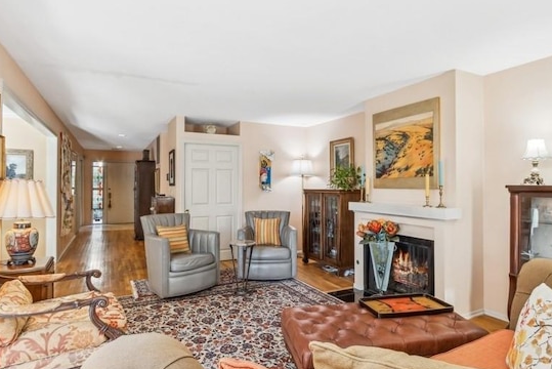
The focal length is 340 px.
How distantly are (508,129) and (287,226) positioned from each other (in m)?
2.89

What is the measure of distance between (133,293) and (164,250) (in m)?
0.74

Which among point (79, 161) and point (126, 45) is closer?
point (126, 45)

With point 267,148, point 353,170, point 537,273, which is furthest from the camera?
point 267,148

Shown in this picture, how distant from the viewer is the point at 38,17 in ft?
7.62

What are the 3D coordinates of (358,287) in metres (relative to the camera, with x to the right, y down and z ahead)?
(1.03, 1.27, 4.16)

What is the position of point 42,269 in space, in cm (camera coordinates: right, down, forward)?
(-183, 67, 276)

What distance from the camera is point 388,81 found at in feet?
11.6

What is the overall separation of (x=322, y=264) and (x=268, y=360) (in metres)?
3.02

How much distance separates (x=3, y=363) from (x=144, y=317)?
1609 millimetres

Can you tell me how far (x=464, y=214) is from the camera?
3.22 m

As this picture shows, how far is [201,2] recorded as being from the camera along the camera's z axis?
207 cm

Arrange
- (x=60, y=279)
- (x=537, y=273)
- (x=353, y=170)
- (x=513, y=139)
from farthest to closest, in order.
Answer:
(x=353, y=170)
(x=513, y=139)
(x=60, y=279)
(x=537, y=273)

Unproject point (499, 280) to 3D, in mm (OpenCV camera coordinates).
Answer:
(2154, 923, 3183)

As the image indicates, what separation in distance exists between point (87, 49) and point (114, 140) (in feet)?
20.6

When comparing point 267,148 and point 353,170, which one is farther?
point 267,148

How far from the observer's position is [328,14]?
219cm

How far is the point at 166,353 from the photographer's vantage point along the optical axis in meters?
1.00

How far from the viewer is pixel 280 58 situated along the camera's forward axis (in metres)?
2.98

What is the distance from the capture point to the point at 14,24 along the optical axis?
7.99ft

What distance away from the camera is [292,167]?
6.20 metres

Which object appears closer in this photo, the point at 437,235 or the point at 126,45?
the point at 126,45

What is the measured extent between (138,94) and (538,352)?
171 inches
